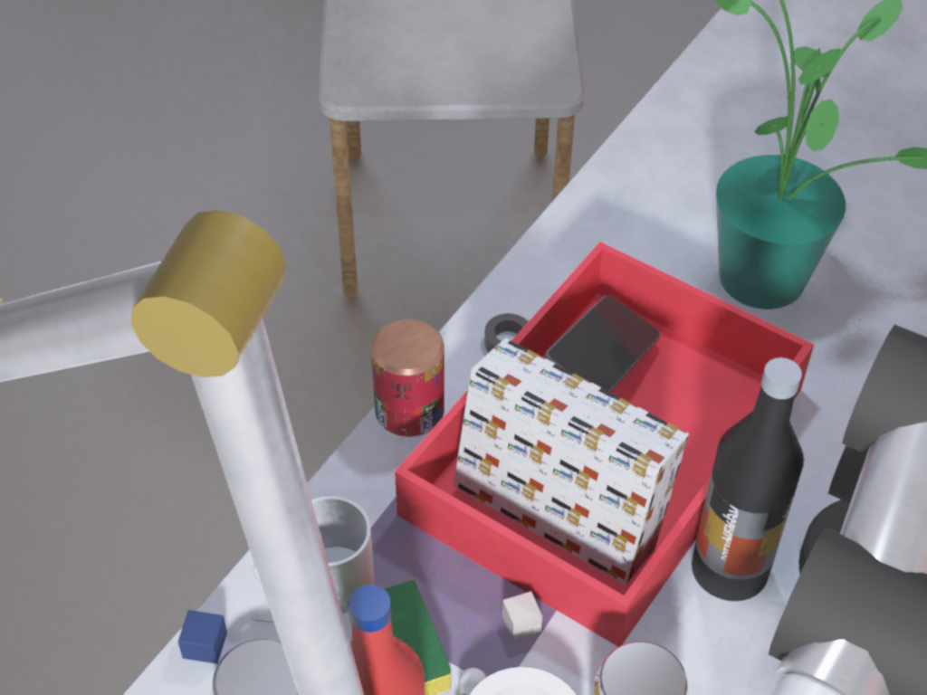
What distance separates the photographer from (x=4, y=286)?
2764mm

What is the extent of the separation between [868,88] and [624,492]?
82.7 centimetres

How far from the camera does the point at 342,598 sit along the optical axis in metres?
1.38

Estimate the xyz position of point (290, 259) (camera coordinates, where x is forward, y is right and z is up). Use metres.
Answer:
(2.815, -0.331, 0.169)

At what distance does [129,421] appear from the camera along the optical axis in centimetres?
256.0

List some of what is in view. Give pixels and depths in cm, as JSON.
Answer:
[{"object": "can", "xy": [408, 377], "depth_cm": 146.2}, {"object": "box", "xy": [567, 459], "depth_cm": 136.8}]

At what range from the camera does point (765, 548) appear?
135.1 cm

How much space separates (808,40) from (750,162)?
1.398 ft

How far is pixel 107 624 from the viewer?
2300 mm

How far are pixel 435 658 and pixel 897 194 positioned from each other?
0.85 metres

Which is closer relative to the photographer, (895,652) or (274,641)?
(895,652)

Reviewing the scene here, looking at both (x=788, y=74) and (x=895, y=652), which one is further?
(x=788, y=74)

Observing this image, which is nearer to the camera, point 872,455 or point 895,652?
point 895,652

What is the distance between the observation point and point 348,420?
2.56 metres

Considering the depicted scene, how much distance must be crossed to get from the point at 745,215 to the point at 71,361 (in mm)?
967

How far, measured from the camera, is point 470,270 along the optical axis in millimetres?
2799

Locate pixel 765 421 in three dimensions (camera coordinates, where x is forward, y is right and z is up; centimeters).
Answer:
(124.1, 25.4, -6.2)

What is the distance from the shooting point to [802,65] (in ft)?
4.91
